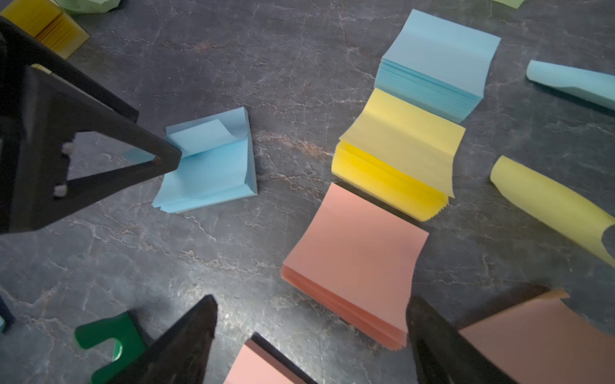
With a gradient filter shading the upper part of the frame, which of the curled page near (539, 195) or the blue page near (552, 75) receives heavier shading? the blue page
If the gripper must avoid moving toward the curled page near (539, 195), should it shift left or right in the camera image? left
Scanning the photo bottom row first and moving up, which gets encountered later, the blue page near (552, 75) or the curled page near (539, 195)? the blue page
